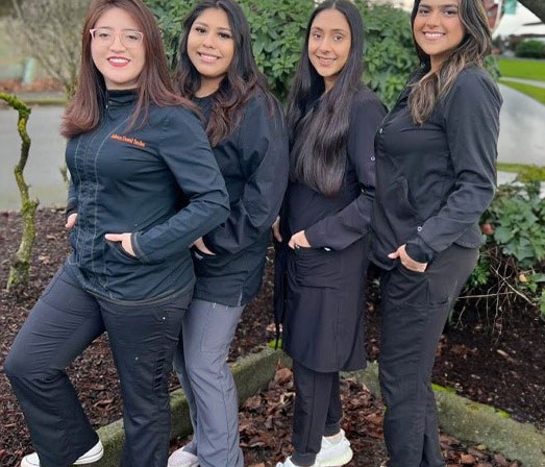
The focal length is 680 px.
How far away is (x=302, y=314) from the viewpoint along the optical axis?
9.40 feet

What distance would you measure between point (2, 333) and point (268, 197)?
7.17 ft

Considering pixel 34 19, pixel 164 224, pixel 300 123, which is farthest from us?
pixel 34 19

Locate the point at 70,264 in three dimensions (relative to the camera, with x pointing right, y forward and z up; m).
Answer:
(-0.80, 2.65, -0.12)

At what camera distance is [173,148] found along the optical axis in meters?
2.41

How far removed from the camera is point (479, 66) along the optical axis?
2.41 meters

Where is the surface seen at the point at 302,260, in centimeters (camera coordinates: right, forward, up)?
(13, 284, -11)

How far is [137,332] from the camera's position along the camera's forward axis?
8.36 feet

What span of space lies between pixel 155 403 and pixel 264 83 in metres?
1.36

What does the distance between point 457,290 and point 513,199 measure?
215cm

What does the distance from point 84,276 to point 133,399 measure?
52 centimetres

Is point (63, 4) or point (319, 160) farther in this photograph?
point (63, 4)

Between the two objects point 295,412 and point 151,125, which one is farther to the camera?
point 295,412

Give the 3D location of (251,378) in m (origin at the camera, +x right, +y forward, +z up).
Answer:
(-0.12, 3.78, -0.81)

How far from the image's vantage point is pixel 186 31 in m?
2.79

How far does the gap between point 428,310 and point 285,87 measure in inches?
103

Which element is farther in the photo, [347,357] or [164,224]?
[347,357]

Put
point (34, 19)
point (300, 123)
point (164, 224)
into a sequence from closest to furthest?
1. point (164, 224)
2. point (300, 123)
3. point (34, 19)

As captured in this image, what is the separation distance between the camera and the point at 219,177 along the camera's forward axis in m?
2.48

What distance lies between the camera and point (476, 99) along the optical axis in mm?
2315

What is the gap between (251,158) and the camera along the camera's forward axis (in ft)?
8.67

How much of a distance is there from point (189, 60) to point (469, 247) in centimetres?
135

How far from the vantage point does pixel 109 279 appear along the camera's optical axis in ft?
8.21
